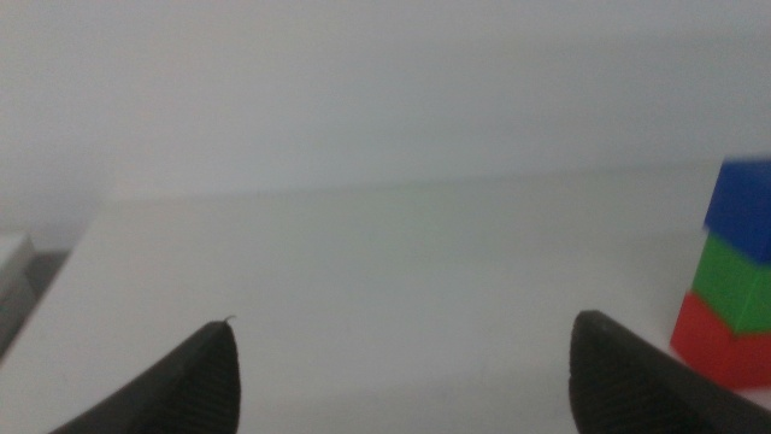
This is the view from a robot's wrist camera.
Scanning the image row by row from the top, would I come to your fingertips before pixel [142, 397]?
Yes.
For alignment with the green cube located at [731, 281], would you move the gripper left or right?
The answer is right.
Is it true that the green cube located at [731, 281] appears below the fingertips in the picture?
No.
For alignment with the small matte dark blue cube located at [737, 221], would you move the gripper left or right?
The answer is right.
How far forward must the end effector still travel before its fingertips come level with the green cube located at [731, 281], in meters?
Around 0.189 meters forward.
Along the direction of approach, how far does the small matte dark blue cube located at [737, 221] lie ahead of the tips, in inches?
About 7.6 inches along the axis.
